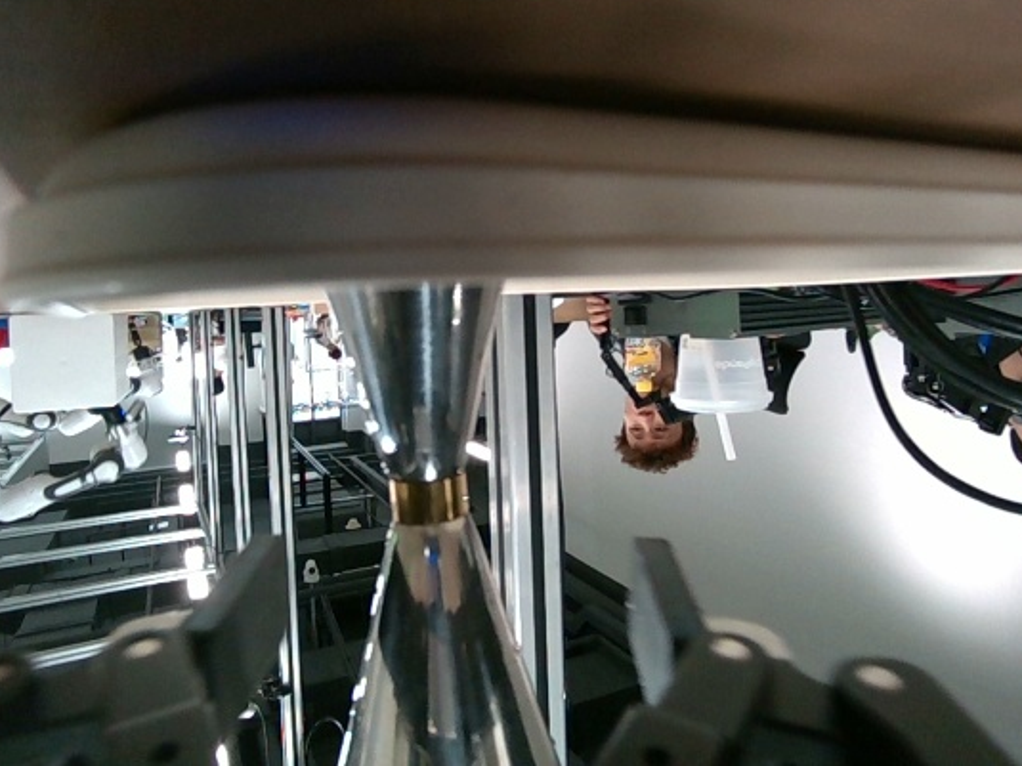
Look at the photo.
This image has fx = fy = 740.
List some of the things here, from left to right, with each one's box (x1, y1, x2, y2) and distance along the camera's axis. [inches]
1. silver metal jigger: [330, 285, 556, 766], 5.2 in
2. white plastic container: [671, 336, 772, 415], 34.9 in

